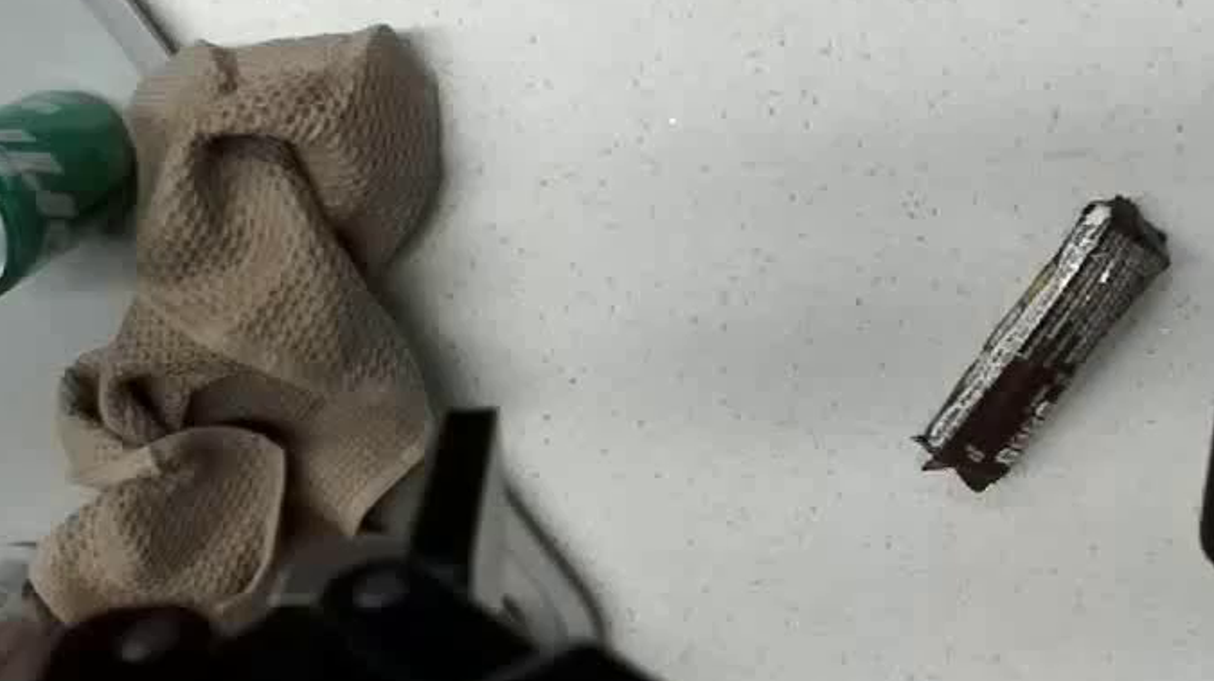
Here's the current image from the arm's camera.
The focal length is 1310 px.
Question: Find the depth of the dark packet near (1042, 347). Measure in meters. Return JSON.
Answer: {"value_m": 0.494}

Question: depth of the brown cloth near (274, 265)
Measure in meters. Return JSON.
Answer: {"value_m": 0.462}

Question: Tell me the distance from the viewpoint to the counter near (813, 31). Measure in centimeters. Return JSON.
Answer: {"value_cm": 48.3}

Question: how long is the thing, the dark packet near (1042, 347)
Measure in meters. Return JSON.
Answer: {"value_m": 0.123}

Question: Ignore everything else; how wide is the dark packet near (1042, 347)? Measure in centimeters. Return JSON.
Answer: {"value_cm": 3.5}

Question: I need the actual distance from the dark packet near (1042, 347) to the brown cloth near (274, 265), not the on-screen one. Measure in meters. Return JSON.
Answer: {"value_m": 0.284}

